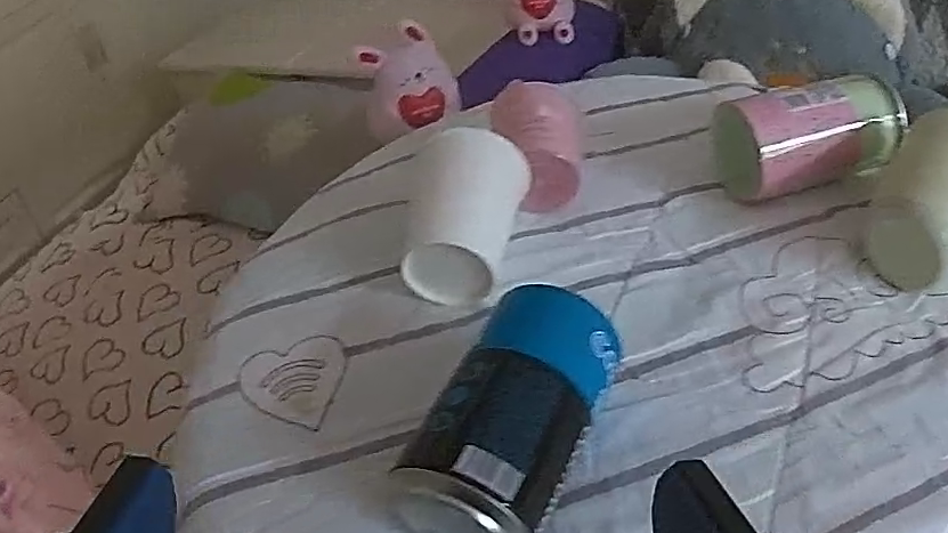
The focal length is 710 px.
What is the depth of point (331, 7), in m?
1.702
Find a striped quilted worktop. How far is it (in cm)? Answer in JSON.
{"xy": [881, 412], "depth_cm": 28.0}
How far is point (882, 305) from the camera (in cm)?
33.1
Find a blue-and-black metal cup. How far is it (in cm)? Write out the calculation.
Pixel: (509, 420)
Edge pixels: (443, 390), (574, 454)
Apparent span = sqrt((574 - 443)^2 + (454 - 390)^2) = 146 px
Physical span ≈ 5.8 cm
Depth = focal length * physical span / apparent span = 710 * 5.8 / 146 = 28.2 cm
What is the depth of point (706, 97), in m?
0.533
